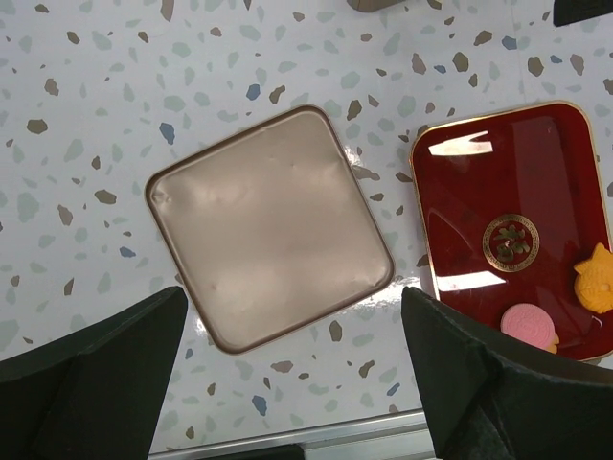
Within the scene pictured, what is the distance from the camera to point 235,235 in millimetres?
350

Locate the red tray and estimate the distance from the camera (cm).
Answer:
[498, 182], 35.1 cm

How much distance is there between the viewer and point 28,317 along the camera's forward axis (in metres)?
0.353

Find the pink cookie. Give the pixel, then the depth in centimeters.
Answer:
(530, 324), 33.8 centimeters

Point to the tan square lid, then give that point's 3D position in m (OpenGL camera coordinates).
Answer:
(268, 225), at (-0.041, 0.007, -0.350)

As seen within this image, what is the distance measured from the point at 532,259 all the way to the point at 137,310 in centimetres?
35.6

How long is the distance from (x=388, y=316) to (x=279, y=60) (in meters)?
0.262

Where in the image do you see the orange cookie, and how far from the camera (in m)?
[594, 278], 0.334 m

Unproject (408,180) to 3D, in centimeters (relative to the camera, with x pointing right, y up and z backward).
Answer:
(9.0, 4.9, -35.2)

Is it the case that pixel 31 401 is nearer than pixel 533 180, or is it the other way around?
pixel 31 401

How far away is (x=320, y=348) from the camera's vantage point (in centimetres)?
35.7

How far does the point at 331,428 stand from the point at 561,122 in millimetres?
362

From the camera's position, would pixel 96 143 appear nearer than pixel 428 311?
No

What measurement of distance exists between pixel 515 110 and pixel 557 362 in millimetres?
320

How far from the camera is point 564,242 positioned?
35.3 cm

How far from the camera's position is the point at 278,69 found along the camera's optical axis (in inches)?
13.63

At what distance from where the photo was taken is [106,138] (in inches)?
13.65

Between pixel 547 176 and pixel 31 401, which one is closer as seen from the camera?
pixel 31 401

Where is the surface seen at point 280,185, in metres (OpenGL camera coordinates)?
(-0.030, 0.044, -0.349)

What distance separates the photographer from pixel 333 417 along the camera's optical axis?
0.360 meters

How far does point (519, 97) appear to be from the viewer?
35.0cm
